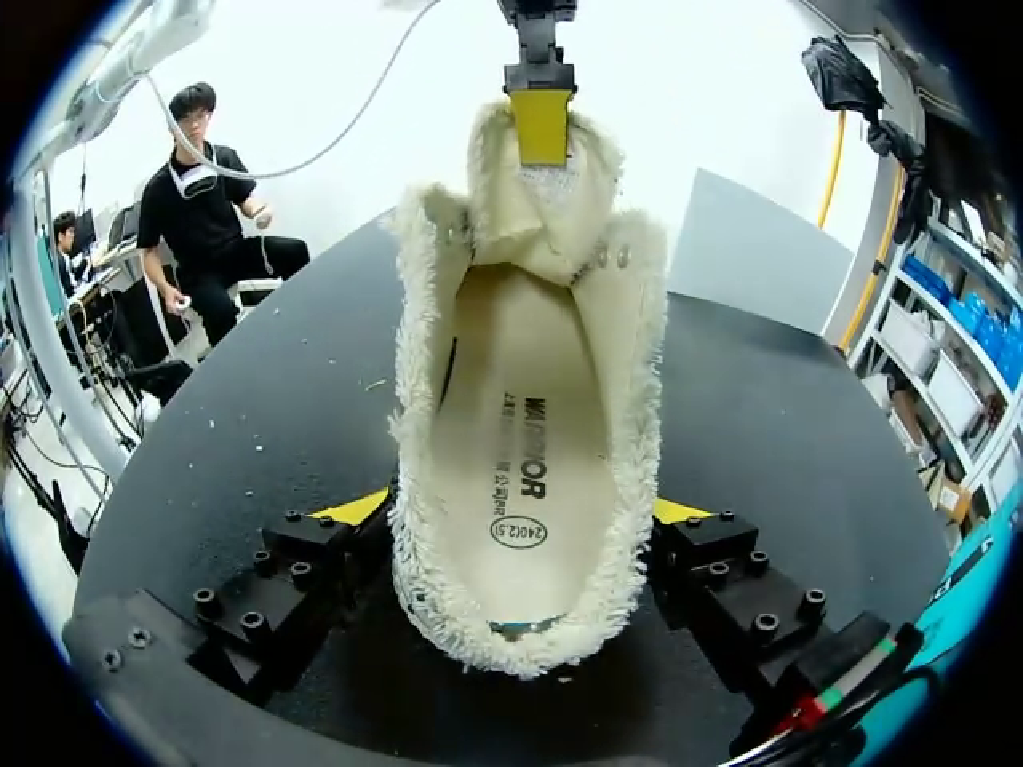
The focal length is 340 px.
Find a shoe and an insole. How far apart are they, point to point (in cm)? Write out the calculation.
Shoe: pixel (520, 366), depth ≈ 13.9 cm
Insole: pixel (520, 440), depth ≈ 11.9 cm
Difference across the image ≈ 2.7 cm
Depth difference = 13.9 − 11.9 = 2.0 cm
Distance = √(difference across the image² + depth difference²) = √(2.7² + 2.0²) = 3.4 cm
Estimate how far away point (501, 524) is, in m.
0.095
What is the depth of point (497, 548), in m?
0.089
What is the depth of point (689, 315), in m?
0.287
